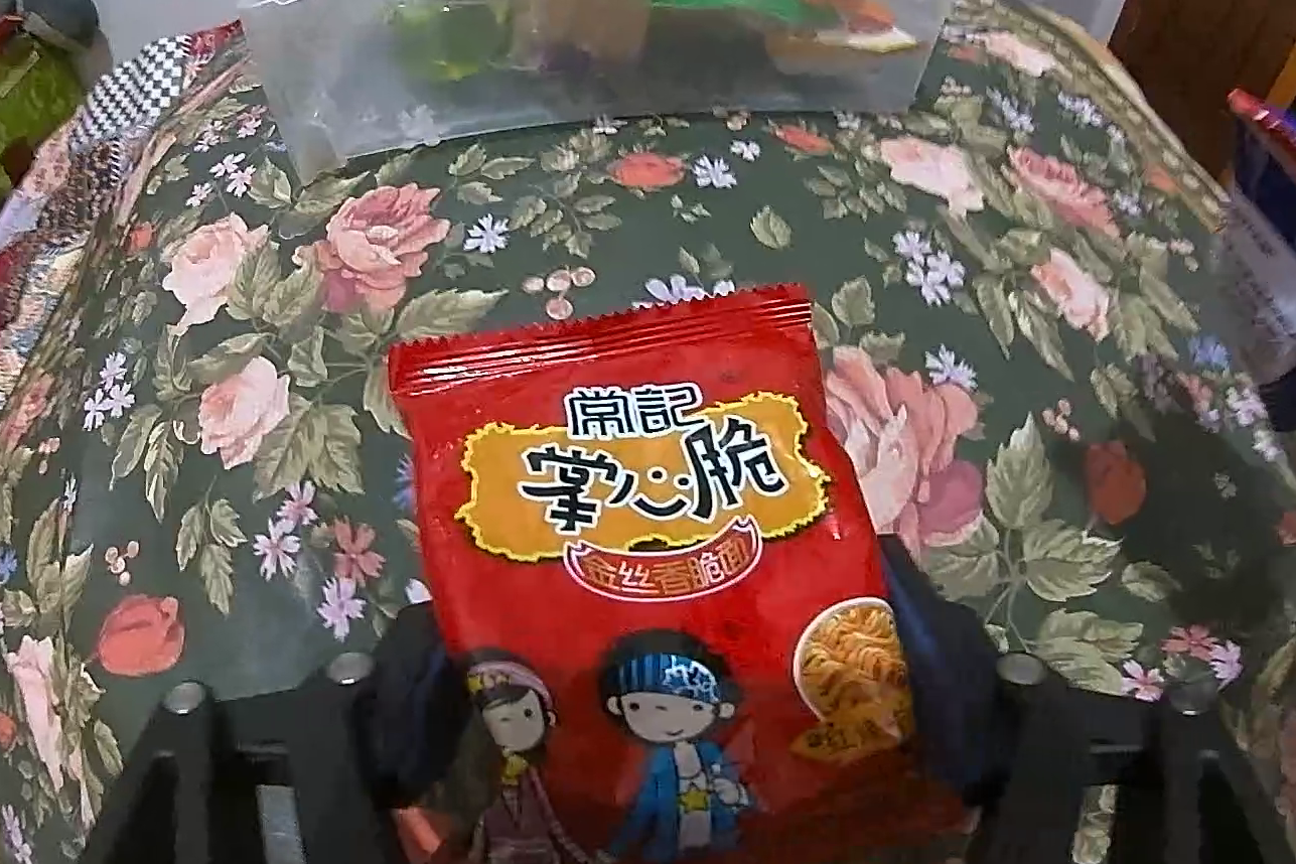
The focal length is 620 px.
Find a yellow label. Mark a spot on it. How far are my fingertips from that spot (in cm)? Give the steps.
Where the fingertips would meet: at (688, 546), depth ≈ 13.1 cm
Yellow label: at (645, 463), depth ≈ 10.6 cm
Forward = object depth - fingertip depth = 10.6 - 13.1 = -2.5 cm
Right of the fingertips ≈ -0.7 cm
Down from the fingertips ≈ -2.1 cm
Total distance = sqrt(forward^2 + right^2 + down^2) = sqrt((-2.5)^2 + (-0.7)^2 + (-2.1)^2) = 3.3 cm
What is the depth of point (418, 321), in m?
0.155
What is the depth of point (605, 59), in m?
0.189
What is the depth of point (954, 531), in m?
0.132
